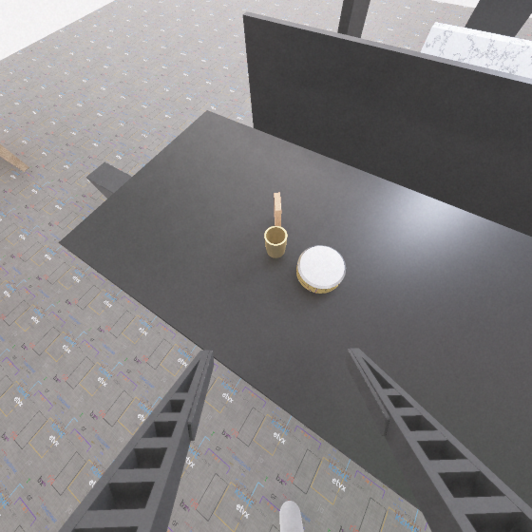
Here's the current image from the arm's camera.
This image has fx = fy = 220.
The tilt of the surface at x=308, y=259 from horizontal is 0°.
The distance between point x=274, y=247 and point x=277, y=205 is 0.08m.
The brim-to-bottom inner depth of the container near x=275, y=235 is 0.05m.
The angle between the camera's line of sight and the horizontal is 66°.
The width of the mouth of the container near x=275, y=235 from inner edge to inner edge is 0.04m.
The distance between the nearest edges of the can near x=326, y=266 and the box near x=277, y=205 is 0.07m.
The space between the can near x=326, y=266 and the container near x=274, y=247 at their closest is 0.03m.
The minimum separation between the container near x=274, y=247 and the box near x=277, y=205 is 0.02m.
